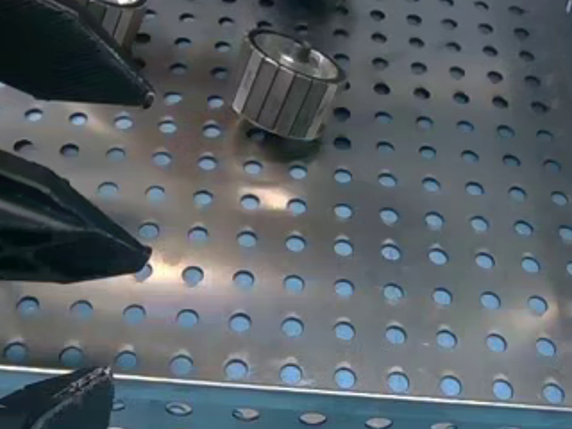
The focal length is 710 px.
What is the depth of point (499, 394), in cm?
19.6
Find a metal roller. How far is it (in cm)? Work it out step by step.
Location: (288, 81)
Edge pixels: (237, 63), (330, 106)
Span in the image = sqrt((330 - 237)^2 + (106 - 63)^2) = 102 px
Physical span ≈ 3.3 cm
Distance = focal length * physical span / span in the image = 710 * 3.3 / 102 = 23.0 cm
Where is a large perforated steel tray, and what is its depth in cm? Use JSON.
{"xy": [399, 292], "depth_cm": 21.1}
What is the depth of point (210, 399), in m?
0.152
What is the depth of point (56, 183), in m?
0.145
